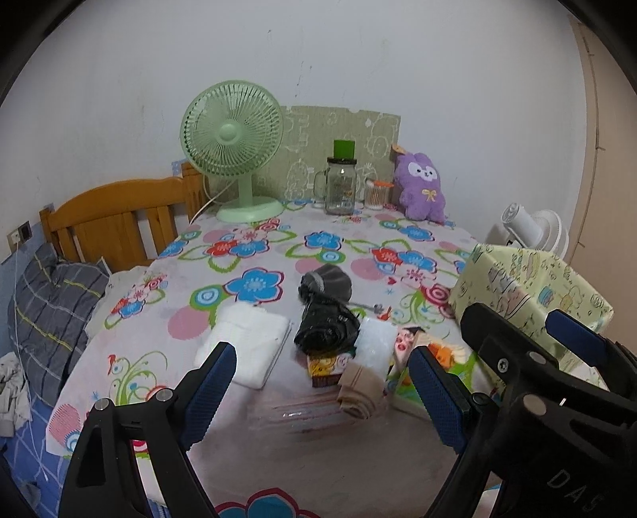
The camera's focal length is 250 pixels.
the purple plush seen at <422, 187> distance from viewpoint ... 22.8 inches.
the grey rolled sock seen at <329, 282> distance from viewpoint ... 11.2 inches.
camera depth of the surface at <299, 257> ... 16.0 inches.
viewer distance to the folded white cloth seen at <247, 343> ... 8.5 inches.
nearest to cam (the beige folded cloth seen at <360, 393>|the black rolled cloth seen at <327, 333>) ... The beige folded cloth.
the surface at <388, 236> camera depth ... 19.5 inches.
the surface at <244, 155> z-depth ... 17.0 inches.
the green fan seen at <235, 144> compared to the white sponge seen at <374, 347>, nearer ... The white sponge.
